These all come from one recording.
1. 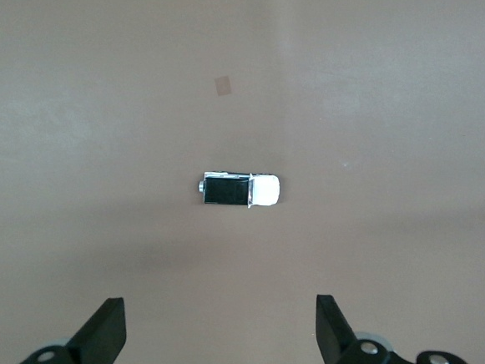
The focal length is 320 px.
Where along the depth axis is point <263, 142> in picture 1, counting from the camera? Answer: roughly 54.9 centimeters
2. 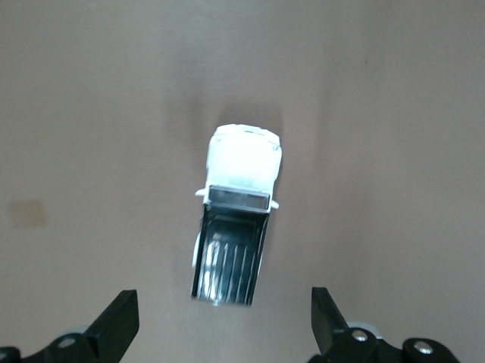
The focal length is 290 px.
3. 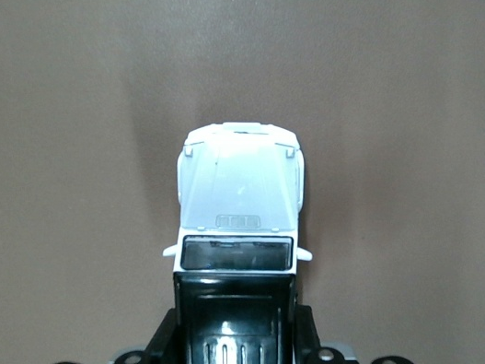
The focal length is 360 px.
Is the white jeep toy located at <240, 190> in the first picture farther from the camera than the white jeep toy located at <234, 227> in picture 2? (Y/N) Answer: Y
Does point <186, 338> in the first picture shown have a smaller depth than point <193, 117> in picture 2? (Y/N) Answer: N
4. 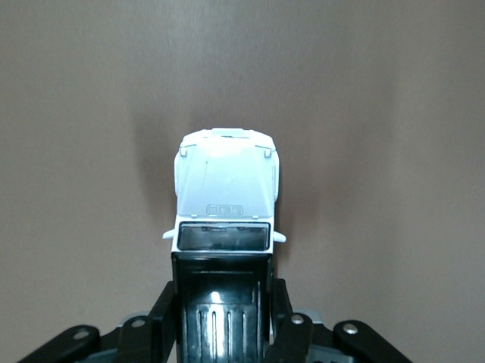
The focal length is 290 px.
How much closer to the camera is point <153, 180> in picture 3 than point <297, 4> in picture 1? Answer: 34.9 centimeters
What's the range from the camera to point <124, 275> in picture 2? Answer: roughly 25.1 centimeters
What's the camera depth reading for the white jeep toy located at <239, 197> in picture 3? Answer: roughly 13.0 centimeters
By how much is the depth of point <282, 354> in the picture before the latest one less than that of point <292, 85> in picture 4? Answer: 3.8 centimeters
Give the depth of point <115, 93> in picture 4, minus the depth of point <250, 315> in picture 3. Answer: 3.7 centimeters
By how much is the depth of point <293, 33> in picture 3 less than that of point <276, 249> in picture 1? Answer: 42.2 centimeters
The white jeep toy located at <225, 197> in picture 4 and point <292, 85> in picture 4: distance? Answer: roughly 7.7 centimeters
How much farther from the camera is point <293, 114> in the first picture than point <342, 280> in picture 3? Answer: 37.3 centimeters
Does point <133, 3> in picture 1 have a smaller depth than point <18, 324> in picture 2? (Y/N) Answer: N
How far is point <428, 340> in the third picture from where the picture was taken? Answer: roughly 17.0 centimeters
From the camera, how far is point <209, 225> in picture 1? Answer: roughly 57.1 centimeters
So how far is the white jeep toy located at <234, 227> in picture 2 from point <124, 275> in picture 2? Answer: roughly 12.5 centimeters
